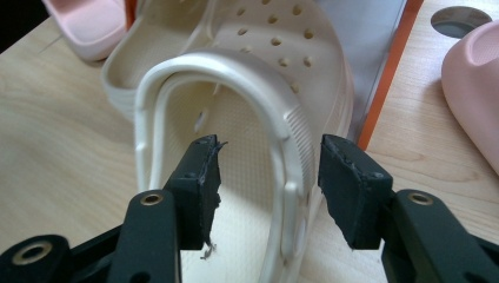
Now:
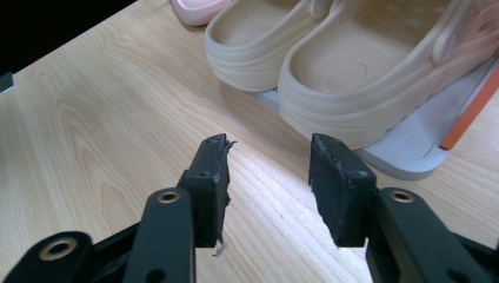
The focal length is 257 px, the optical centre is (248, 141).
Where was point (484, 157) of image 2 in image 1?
[394, 148]
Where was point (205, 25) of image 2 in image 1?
[108, 57]
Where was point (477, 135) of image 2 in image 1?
[384, 127]
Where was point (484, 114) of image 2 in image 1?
[386, 106]
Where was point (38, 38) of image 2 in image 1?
out of view
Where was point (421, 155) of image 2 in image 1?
hidden
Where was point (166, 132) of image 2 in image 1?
[85, 192]
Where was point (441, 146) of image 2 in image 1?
hidden
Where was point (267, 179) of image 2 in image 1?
hidden
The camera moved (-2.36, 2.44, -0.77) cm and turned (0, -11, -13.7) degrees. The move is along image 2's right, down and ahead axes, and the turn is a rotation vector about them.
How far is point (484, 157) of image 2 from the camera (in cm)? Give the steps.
In image 1: (394, 148)
Lens distortion: small
Without the rotation = (394, 148) rotated by (0, 11, 13.7) degrees = (461, 195)
Disparity in y = 195 − 157 = 38 px
Pixels from centre = 195 − 141 = 54 px
Depth = (focal length × move down − pixels from centre × move ahead) ÷ disparity = (257 × 2.44 − 54 × (-0.77)) ÷ 38 = (627.08 − (-41.58)) ÷ 38 = 668.66 ÷ 38 = 17.6 cm
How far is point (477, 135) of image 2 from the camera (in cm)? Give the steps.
In image 1: (384, 127)
Lens distortion: small
Without the rotation = (384, 127) rotated by (0, 11, 13.7) degrees = (454, 169)
Disparity in y = 169 − 135 = 34 px
Pixels from centre = 169 − 141 = 28 px
Depth = (focal length × move down − pixels from centre × move ahead) ÷ disparity = (257 × 2.44 − 28 × (-0.77)) ÷ 34 = (627.08 − (-21.56)) ÷ 34 = 648.64 ÷ 34 = 19.1 cm
